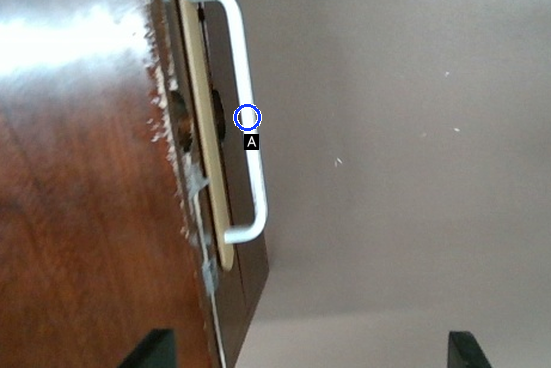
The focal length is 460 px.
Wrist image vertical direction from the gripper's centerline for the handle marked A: up
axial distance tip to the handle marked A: 6 inches
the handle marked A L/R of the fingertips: left
